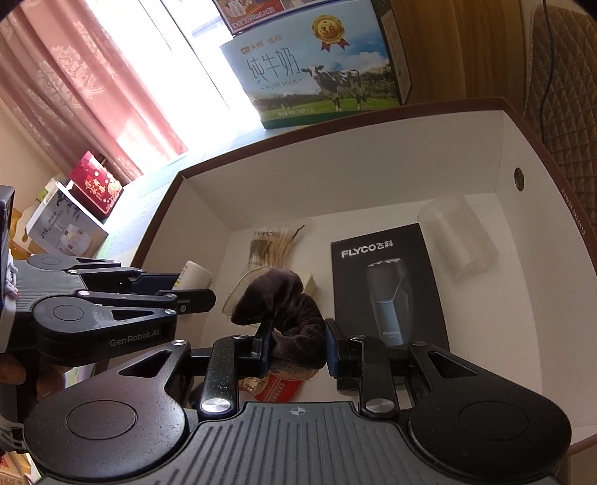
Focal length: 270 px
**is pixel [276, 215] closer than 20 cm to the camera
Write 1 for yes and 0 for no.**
0

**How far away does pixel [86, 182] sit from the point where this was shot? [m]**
0.561 m

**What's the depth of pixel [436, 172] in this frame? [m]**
0.245 m

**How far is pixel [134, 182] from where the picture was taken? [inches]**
27.3 in

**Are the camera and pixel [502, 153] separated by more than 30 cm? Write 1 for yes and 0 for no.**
0

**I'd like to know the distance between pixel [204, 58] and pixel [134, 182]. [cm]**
106.2 cm

